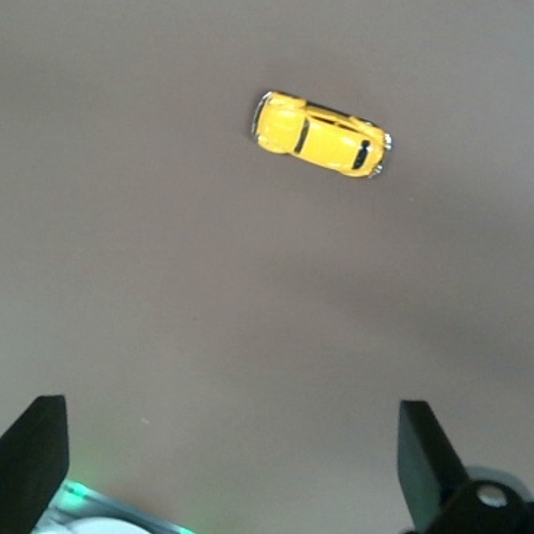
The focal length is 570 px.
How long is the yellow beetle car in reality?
Around 11.2 centimeters, longest side.
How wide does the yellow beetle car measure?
I'd say 4.4 centimeters.
